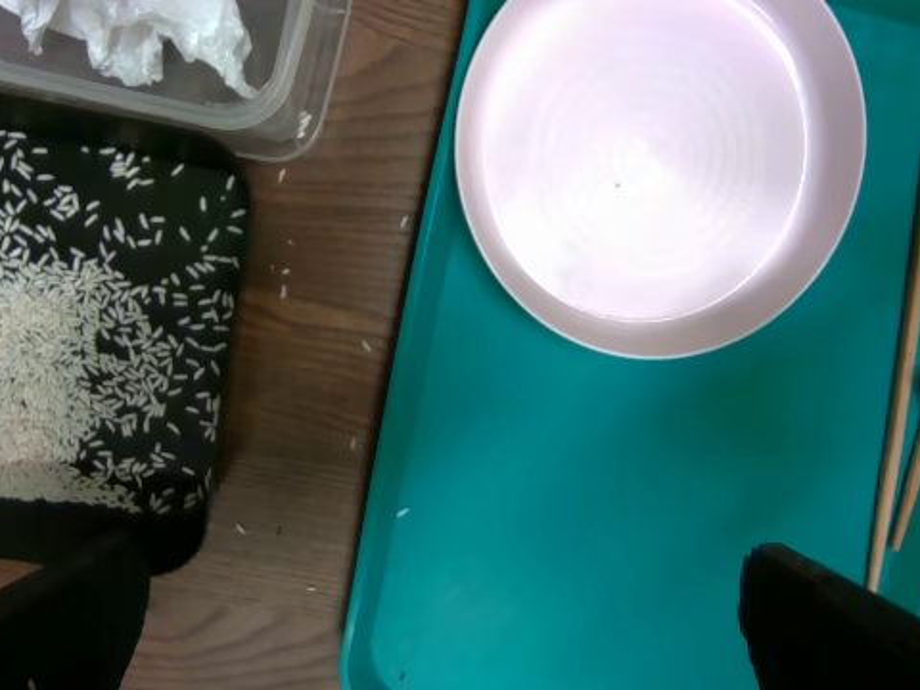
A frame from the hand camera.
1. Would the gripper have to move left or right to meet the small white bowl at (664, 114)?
right
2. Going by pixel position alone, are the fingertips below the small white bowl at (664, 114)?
yes
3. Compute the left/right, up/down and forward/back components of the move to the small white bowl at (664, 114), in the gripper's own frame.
right: 10.1 cm, up: 4.3 cm, forward: 23.6 cm
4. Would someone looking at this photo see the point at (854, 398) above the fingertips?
yes
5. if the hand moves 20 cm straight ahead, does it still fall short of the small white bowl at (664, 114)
yes
